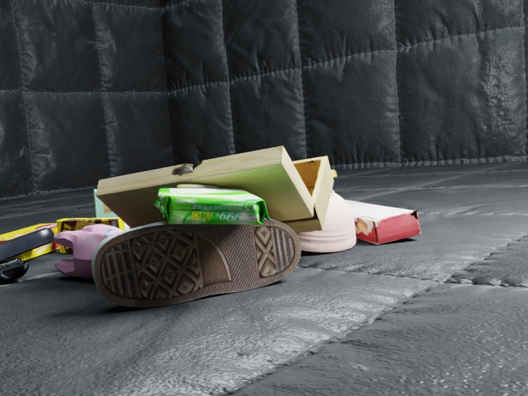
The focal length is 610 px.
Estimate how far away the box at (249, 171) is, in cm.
81.9
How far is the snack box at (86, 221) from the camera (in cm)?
106.6
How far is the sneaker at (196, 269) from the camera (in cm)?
71.7
